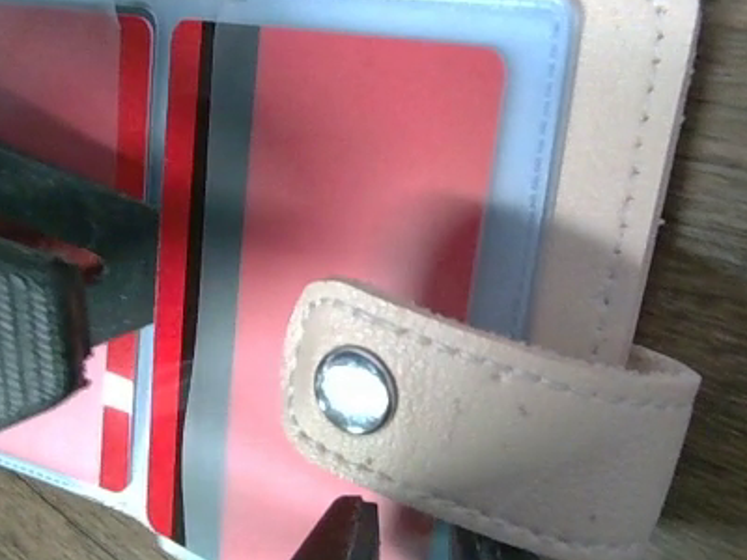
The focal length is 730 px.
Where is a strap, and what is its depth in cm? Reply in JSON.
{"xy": [533, 447], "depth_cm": 7.3}
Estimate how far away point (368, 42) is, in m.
0.092
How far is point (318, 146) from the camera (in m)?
0.098
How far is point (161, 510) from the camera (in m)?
0.126
